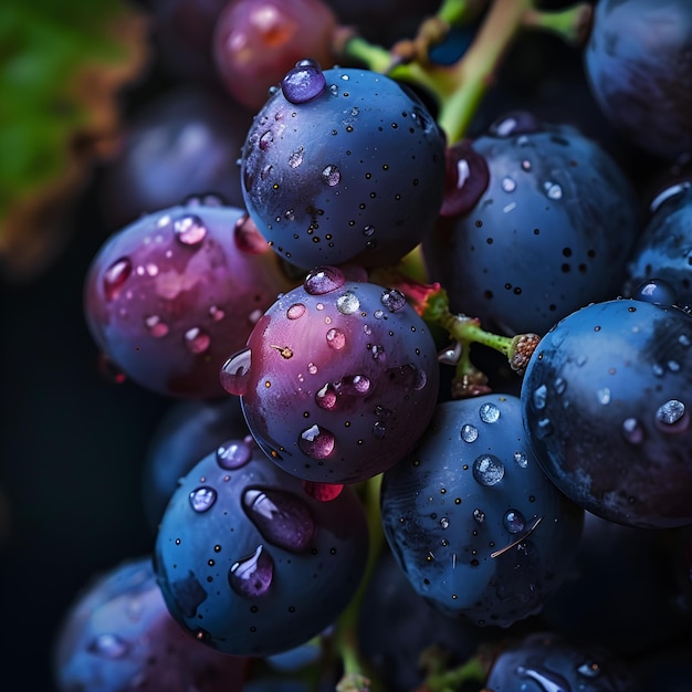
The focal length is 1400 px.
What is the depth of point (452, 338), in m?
0.11
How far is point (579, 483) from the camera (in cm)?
9.8
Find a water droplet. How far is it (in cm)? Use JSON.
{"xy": [280, 517], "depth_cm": 10.8}
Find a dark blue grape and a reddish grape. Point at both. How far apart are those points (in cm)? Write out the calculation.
Dark blue grape: pixel (479, 514), depth ≈ 10.3 cm
Reddish grape: pixel (337, 379), depth ≈ 9.9 cm
Difference in the image plane ≈ 1.4 cm
Depth difference = 10.3 − 9.9 = 0.4 cm
Total distance = √(difference in the image plane² + depth difference²) = √(1.4² + 0.4²) = 1.5 cm
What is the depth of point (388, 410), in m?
0.10
